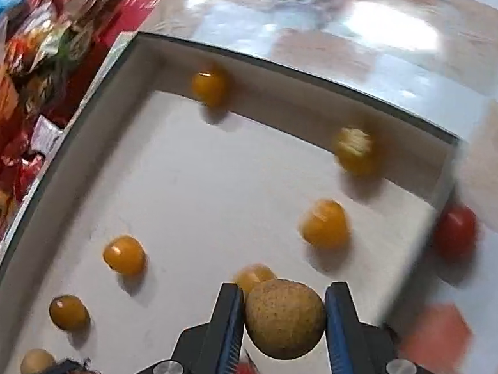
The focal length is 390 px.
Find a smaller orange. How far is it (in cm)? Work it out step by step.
Pixel: (325, 226)
Endpoints: (308, 211), (347, 241)
Size in pixels = sqrt((347 - 308)^2 + (241 - 211)^2) = 49 px
Real size: about 2.2 cm
Depth = focal length * real size / size in pixels = 390 * 2.2 / 49 = 17.5 cm
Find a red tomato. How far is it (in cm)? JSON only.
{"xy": [456, 232], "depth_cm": 15.5}
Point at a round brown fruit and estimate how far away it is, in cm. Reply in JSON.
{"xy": [69, 313], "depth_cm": 19.9}
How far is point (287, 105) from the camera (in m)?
0.214
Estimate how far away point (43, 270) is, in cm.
23.8
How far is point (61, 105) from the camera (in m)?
0.507
